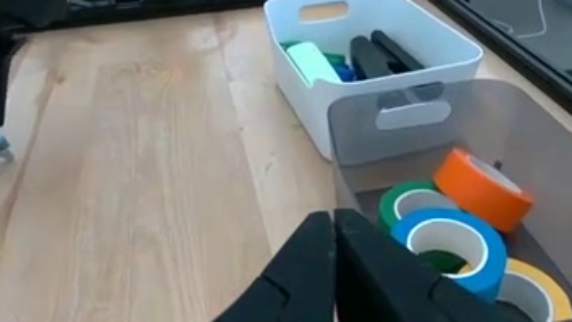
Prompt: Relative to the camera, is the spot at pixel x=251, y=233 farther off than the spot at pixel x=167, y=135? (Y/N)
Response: N

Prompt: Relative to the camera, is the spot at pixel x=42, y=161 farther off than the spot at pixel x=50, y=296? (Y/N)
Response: Y

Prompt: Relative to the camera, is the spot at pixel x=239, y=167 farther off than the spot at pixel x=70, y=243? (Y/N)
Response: Y

